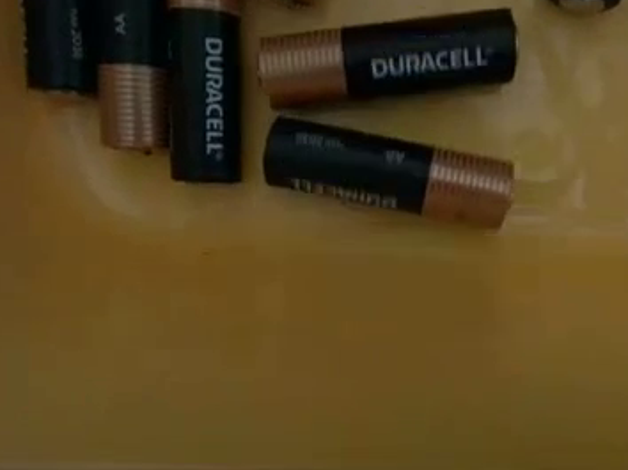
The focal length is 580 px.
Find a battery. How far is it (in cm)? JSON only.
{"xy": [439, 52], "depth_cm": 10.8}
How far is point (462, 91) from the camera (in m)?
0.12
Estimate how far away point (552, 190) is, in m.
0.12
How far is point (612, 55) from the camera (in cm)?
11.9
